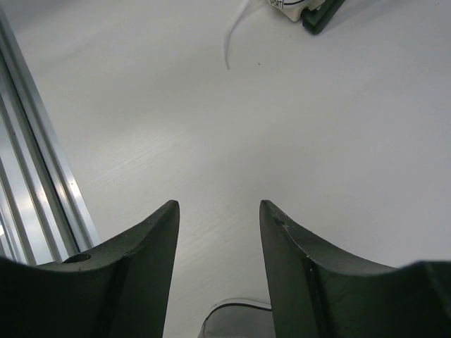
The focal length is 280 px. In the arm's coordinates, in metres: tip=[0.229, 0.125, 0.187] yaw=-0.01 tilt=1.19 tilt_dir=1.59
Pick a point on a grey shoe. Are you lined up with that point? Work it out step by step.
Grey shoe: pixel (234, 318)
Where the gripper would land if it went straight down: (231, 236)
Offset right in the image ≈ 0.004 m
Offset up in the image ≈ -0.081 m
Image right, in the arm's axes = (cos(yaw), sin(yaw)) = (cos(-0.01), sin(-0.01)) = (1.000, -0.010)
Image up, in the arm's axes = (-sin(yaw), cos(yaw)) = (0.010, 1.000)
Move = offset right * image right + offset up * image up = 0.004 * (1.000, -0.010) + (-0.081) * (0.010, 1.000) = (0.003, -0.081) m
New position = tip + move = (0.229, 0.125) + (0.003, -0.081) = (0.232, 0.044) m
Distance to move = sqrt(0.003^2 + (-0.081)^2) = 0.081 m
Lined up (within 0.02 m)? 0.081 >= 0.02, so no
